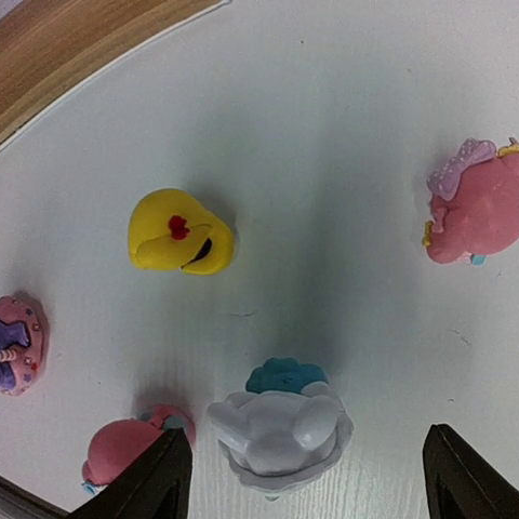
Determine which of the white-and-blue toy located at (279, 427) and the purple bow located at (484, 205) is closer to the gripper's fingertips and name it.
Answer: the white-and-blue toy
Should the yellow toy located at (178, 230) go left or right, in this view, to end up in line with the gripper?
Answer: right
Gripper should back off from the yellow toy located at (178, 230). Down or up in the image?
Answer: down
